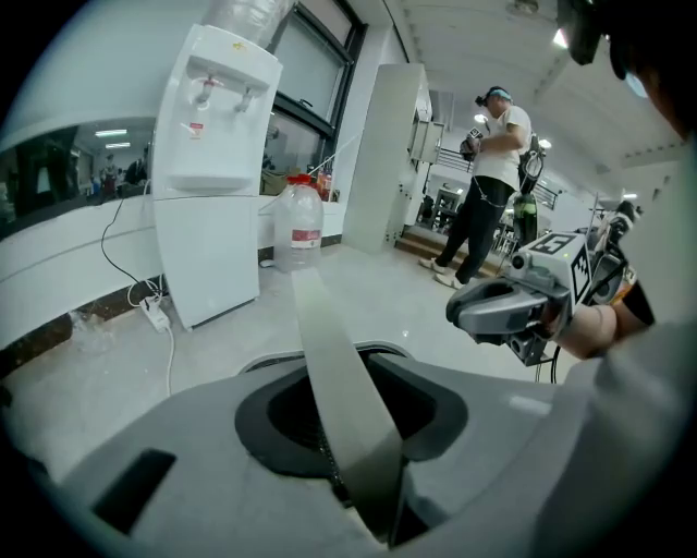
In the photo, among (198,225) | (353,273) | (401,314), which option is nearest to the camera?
(198,225)

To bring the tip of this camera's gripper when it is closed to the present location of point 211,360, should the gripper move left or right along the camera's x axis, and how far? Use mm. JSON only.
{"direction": "left", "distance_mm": 381}

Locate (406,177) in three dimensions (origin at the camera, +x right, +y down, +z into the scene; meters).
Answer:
(0.559, -0.900, 1.364)

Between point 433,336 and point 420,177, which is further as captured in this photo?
point 420,177

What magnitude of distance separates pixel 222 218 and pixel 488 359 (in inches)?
42.93

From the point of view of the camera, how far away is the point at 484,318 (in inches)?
5.06

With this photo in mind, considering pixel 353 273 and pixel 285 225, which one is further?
pixel 353 273

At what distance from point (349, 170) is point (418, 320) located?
52.90 inches

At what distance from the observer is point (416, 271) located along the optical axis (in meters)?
1.349

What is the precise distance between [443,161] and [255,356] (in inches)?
343.22

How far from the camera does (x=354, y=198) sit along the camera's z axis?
1.424 metres

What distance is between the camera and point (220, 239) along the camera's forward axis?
1.304 feet

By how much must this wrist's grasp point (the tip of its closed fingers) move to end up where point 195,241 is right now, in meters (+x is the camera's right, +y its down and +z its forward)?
(-0.401, -0.136, 0.225)

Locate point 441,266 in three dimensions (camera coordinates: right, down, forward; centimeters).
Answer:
(94.1, -6.8, 150.5)

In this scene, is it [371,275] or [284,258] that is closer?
[284,258]

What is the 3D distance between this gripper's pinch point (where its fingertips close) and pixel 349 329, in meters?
0.500

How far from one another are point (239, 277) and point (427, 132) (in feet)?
6.087

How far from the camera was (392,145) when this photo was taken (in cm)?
113.4

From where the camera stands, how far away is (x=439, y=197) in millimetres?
2617

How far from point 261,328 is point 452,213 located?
2.938 meters

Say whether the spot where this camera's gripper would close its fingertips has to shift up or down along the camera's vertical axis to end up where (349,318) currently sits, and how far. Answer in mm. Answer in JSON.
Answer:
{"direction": "down", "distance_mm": 129}

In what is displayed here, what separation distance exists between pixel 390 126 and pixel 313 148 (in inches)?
28.82

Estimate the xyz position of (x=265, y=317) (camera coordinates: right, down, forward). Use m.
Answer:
(-0.296, 0.161, 0.550)

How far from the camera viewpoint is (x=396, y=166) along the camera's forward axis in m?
1.180

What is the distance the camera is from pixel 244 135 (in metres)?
0.332

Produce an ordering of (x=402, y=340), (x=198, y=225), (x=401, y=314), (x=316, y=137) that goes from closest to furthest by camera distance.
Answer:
(x=198, y=225)
(x=402, y=340)
(x=401, y=314)
(x=316, y=137)

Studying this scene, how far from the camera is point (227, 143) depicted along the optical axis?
307 millimetres
